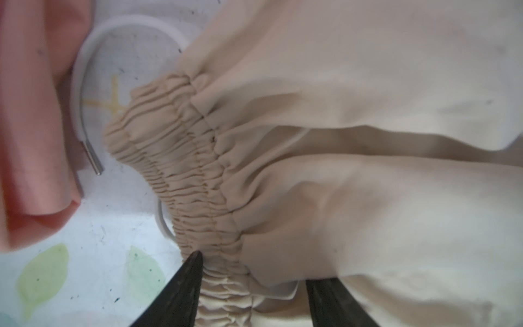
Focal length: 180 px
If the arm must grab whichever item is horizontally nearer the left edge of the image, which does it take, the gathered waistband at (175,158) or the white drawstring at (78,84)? the white drawstring
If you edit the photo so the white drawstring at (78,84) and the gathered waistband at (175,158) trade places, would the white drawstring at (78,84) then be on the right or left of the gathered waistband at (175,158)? right
